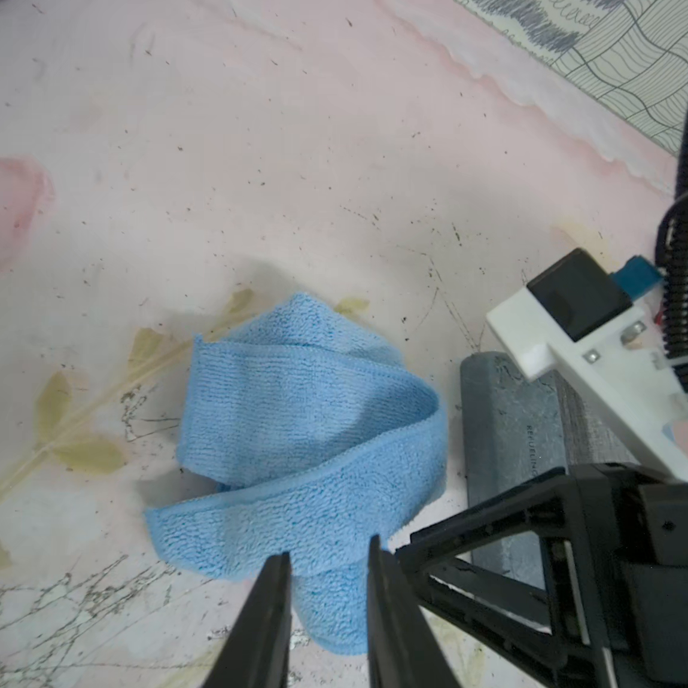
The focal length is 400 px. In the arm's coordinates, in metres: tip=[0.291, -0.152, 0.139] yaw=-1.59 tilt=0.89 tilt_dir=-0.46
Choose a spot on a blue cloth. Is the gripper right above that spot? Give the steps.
Blue cloth: at (316, 429)
Where the gripper would land: (237, 542)
Error right in the picture ≈ 0.028 m
Error up in the picture ≈ 0.043 m
Picture right, in the arm's axes = (cos(yaw), sin(yaw)) = (cos(-1.59), sin(-1.59)) = (-0.019, -1.000)
Picture up, in the arm's axes = (-sin(yaw), cos(yaw)) = (1.000, -0.019)
Move = error right × picture right + error up × picture up = 0.028 × (-0.019, -1.000) + 0.043 × (1.000, -0.019) = (0.042, -0.029) m
New position = tip + move = (0.291, -0.152) + (0.042, -0.029) = (0.333, -0.181) m
Distance to move = √(0.042² + (-0.029)²) = 0.051 m
Lined up (within 0.02 m)? 0.051 ≥ 0.02, so no
